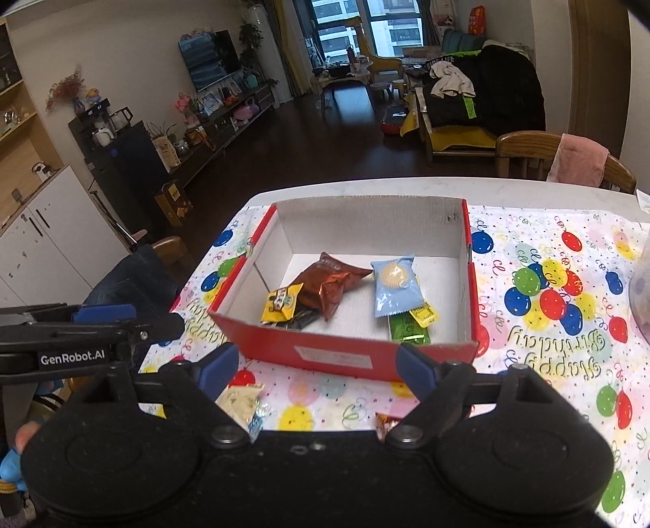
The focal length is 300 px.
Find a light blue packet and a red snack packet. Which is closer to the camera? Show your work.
Light blue packet: pixel (398, 294), depth ≈ 35.5 cm
Red snack packet: pixel (328, 277), depth ≈ 39.1 cm
Comparison: 35.5 < 39.1
Answer: light blue packet
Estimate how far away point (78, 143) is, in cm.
162.4
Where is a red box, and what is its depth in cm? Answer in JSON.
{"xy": [360, 230], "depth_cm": 44.0}
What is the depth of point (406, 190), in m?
0.568
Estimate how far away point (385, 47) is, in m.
3.558
